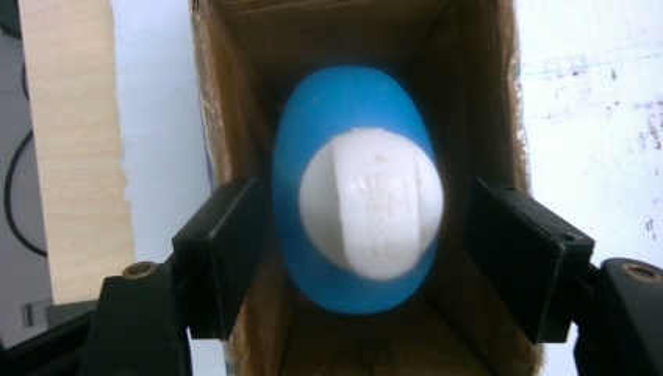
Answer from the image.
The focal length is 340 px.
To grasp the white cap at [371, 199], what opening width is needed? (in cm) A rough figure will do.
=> About 3 centimetres, judging by the image.
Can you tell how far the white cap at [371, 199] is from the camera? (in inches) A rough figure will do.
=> Maybe 3 inches.
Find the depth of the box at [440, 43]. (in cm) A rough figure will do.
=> Somewhere near 15 centimetres.
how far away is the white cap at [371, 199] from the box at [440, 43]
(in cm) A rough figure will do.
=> Looks like 11 centimetres.
